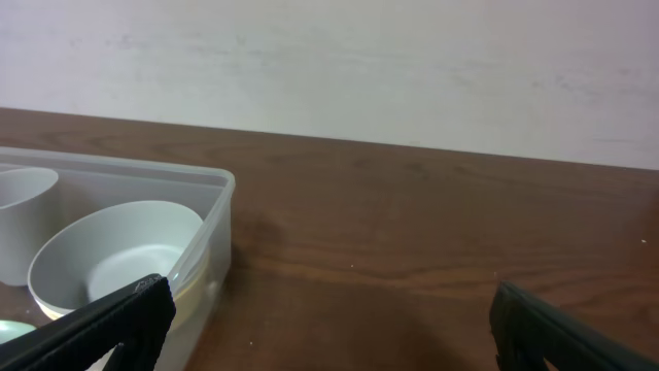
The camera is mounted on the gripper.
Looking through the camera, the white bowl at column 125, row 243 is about 0.297 metres away.
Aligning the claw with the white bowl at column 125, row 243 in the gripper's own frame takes 0.181 metres to the left and 0.101 metres down.
